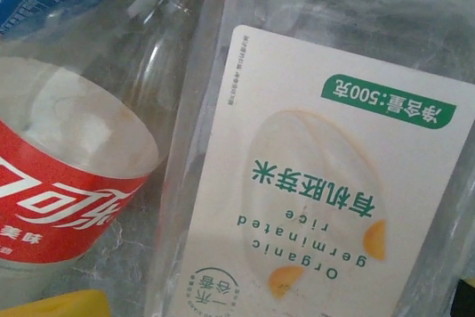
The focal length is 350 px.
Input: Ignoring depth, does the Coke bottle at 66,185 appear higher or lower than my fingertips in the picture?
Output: Higher.
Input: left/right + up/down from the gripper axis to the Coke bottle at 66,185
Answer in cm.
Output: Left 6.5 centimetres, up 2.2 centimetres.
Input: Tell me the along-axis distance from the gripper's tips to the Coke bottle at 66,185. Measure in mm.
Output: About 22 millimetres.
